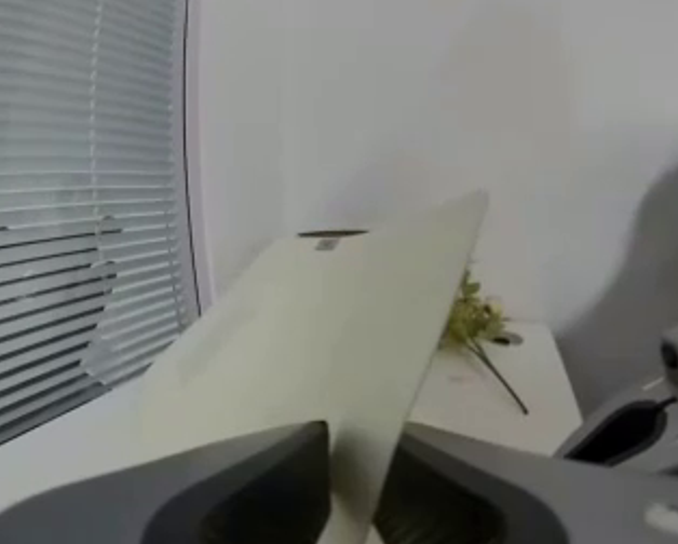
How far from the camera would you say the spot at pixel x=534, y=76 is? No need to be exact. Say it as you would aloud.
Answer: fifty-one centimetres
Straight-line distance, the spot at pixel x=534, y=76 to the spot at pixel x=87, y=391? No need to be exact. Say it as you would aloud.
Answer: ninety-four centimetres
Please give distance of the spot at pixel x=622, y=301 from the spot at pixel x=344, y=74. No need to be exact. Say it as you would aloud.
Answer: seventy-five centimetres
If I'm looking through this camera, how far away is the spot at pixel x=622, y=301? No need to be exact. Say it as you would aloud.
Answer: fifty-two centimetres
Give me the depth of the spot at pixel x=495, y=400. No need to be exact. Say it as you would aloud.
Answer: thirty-eight centimetres
